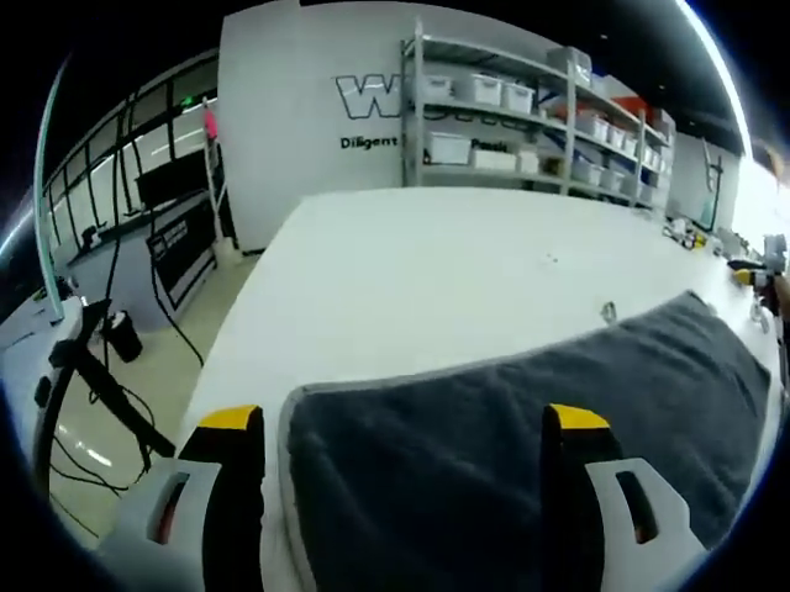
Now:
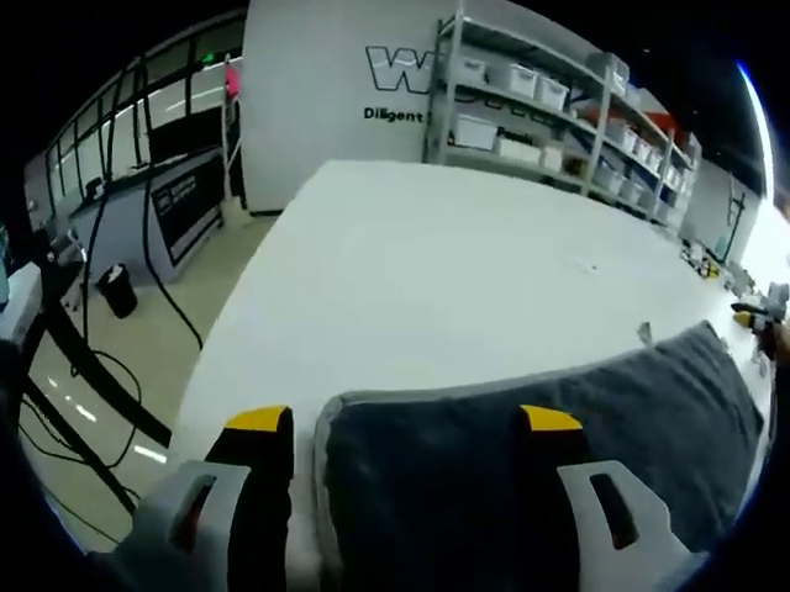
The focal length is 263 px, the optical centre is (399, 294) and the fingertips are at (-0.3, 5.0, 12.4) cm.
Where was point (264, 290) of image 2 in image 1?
[251, 316]
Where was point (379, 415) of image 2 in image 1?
[340, 402]
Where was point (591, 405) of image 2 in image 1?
[535, 386]
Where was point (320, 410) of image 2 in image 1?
[283, 401]
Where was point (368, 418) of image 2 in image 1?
[329, 405]
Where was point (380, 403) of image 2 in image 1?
[340, 392]
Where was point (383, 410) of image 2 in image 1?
[343, 397]
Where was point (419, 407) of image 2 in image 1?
[370, 393]
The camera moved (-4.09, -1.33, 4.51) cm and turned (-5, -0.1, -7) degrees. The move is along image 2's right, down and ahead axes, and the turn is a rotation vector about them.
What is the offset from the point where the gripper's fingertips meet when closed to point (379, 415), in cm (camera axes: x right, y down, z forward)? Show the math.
In image 1: (340, 402)
Lens distortion: too large to triangulate
Estimated depth ≈ 13.6 cm
Right of the camera ≈ -1.1 cm
Down from the camera ≈ 6.8 cm
From the fingertips = (right, down, depth) - fingertips = (-1.1, 6.8, 13.6) - (-0.3, 5.0, 12.4) = (-0.8, 1.8, 1.2) cm
Between the fingers? maybe
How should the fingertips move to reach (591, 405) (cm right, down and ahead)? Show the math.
In image 1: (535, 386)
Lens distortion: too large to triangulate
Estimated depth ≈ 14.5 cm
Right of the camera ≈ 14.5 cm
Down from the camera ≈ 8.3 cm
From the fingertips = (right, down, depth) - fingertips = (14.5, 8.3, 14.5) - (-0.3, 5.0, 12.4) = (14.8, 3.3, 2.1) cm
Between the fingers? no
